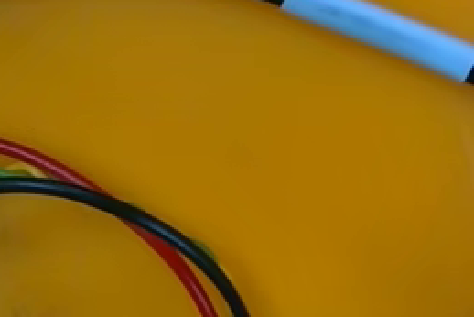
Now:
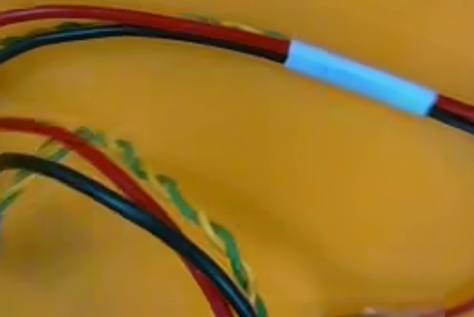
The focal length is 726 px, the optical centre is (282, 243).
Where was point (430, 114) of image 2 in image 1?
[472, 80]
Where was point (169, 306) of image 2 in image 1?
out of view
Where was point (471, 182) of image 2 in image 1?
out of view
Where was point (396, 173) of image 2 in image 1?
[424, 160]
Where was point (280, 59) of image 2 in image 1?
out of view
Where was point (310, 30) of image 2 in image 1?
out of view
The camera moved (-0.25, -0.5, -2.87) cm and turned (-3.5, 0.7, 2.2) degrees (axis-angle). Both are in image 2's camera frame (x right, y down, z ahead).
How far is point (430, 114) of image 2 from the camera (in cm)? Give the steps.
Match in image 1: (472, 80)
Lens distortion: small
Without the rotation = (472, 80) rotated by (3.5, -0.7, -2.2) degrees = (458, 26)
Parallax in y = 26 - 114 = -88 px
Pixels from centre = 26 - 243 = -217 px
Depth = (focal length * move down - pixels from centre * move ahead) / parallax = (726 * (-0.5) - (-217) * (-2.87)) / (-88) = (-363 - 622.79) / (-88) = -985.79 / (-88) = 11.2 cm
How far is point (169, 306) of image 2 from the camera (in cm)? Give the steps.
Match in image 1: out of view, so can't triangulate
Depth ~ 13.1 cm
